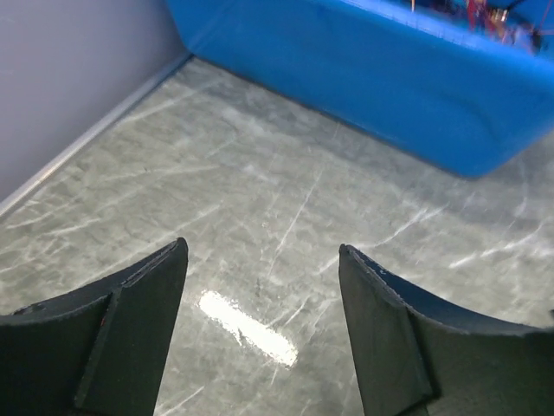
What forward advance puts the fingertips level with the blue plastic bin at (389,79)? roughly 0.151 meters
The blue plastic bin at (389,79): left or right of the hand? right
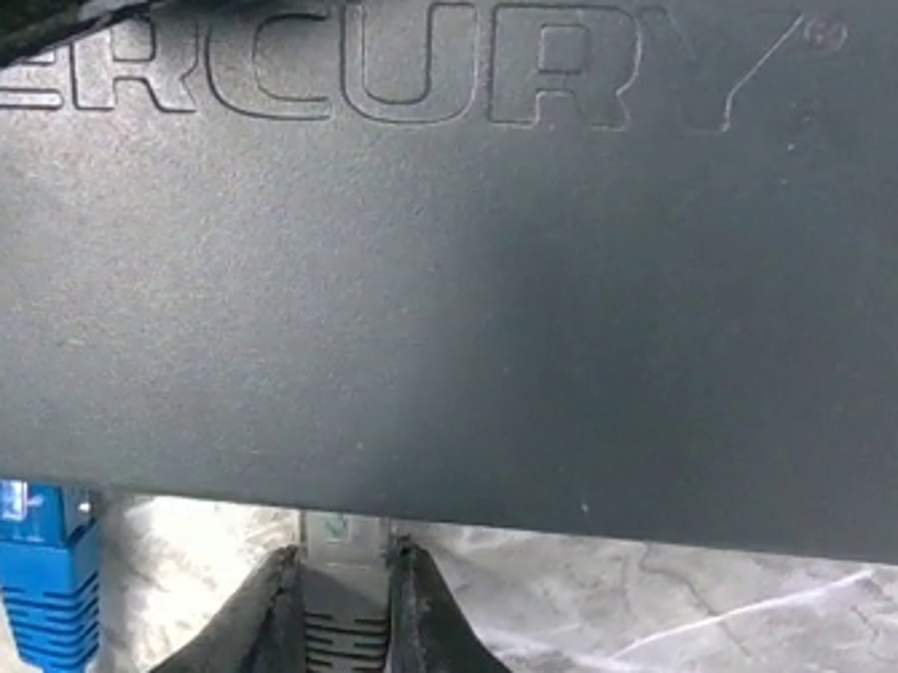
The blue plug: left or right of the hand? left
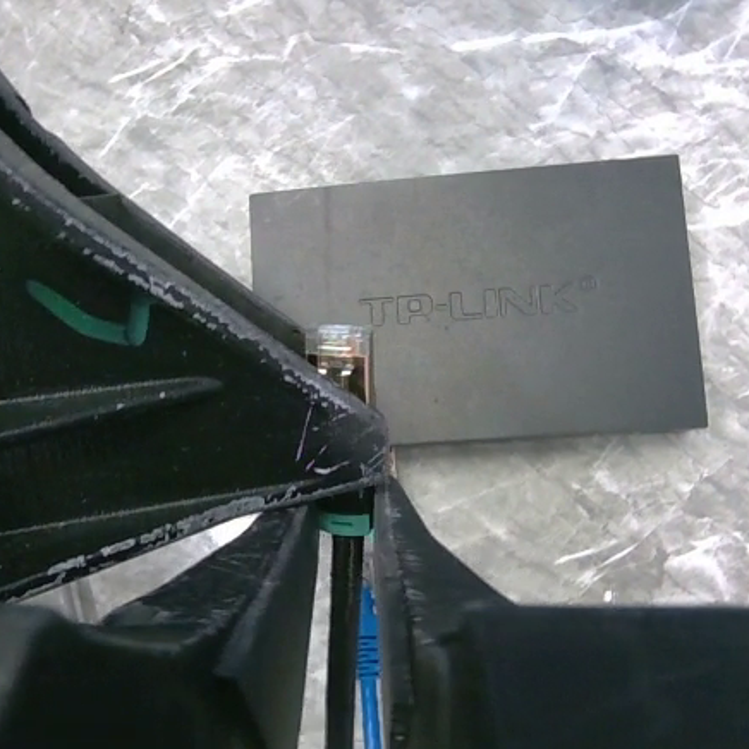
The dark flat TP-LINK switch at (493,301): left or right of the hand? right
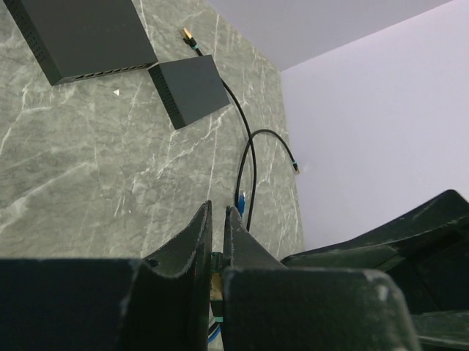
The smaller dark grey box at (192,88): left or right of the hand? left
